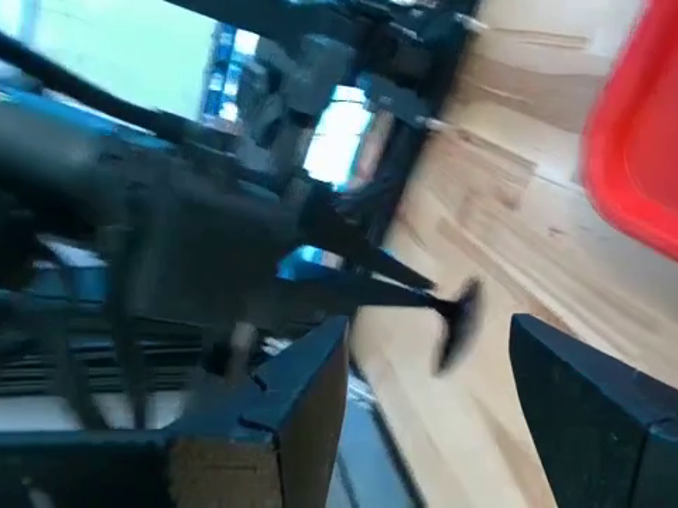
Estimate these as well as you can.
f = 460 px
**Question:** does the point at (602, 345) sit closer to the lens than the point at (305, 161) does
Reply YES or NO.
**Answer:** NO.

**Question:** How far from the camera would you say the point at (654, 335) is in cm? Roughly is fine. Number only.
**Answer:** 25

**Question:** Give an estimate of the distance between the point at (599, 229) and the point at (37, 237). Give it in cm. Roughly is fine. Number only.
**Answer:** 31

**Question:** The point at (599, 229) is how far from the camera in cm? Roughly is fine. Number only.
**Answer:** 29

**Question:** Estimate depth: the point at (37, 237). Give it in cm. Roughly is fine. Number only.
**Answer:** 19

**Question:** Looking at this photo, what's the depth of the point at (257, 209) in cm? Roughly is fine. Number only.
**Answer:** 18

